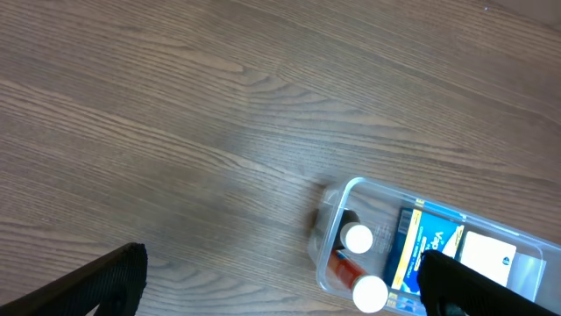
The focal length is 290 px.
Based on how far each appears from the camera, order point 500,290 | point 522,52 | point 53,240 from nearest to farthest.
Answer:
point 500,290 < point 53,240 < point 522,52

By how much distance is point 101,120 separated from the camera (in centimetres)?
36.9

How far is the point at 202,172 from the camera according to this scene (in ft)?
1.26

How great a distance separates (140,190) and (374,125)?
342mm

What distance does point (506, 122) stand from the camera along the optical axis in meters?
0.46

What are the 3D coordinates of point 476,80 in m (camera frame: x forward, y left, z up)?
(0.460, -0.317, 0.128)

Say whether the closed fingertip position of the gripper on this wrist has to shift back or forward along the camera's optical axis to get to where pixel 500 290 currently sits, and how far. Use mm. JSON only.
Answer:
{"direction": "back", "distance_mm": 30}

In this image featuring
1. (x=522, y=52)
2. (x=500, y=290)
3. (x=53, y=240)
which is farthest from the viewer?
(x=522, y=52)

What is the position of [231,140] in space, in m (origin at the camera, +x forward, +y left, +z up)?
(0.393, 0.069, 0.025)

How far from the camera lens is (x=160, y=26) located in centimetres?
38.7

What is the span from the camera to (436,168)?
0.44m

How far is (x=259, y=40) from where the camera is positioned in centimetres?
40.7

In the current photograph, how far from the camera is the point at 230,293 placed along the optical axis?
382mm

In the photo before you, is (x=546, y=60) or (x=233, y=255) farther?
(x=546, y=60)

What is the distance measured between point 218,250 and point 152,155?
0.15 m

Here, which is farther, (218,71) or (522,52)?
(522,52)

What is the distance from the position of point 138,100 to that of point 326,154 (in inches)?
10.55

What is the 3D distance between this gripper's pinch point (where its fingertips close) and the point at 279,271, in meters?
0.32

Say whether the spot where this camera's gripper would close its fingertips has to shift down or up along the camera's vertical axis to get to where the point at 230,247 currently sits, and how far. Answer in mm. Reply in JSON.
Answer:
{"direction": "down", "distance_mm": 87}

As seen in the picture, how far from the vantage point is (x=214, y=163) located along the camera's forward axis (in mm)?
388

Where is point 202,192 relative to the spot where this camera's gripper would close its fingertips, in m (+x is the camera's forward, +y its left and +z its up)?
(0.288, 0.107, -0.012)

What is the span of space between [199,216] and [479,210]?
42.9cm

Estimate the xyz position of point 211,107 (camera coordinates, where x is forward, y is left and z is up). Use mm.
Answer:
(391, 97, 71)

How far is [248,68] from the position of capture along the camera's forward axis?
0.40m

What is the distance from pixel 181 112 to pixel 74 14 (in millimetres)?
188

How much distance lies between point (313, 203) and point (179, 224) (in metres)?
0.18

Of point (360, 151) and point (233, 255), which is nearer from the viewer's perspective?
point (233, 255)
